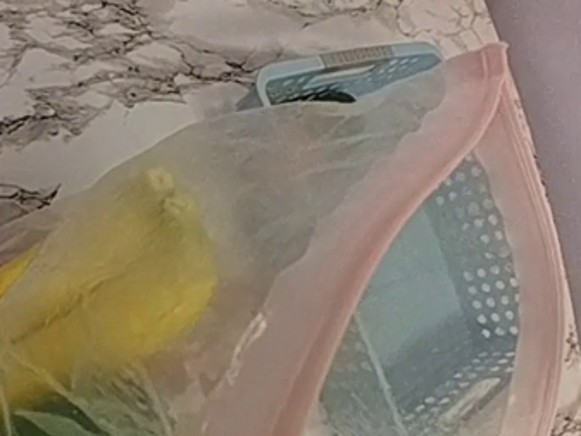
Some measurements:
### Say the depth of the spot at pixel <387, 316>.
Around 18.8 in.

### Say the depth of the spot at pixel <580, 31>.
Around 26.5 in.

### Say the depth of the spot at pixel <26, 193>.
Around 13.5 in.

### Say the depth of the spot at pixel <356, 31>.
Around 22.0 in.

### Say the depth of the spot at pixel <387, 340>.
Around 18.6 in.

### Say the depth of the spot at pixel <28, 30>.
Around 14.5 in.

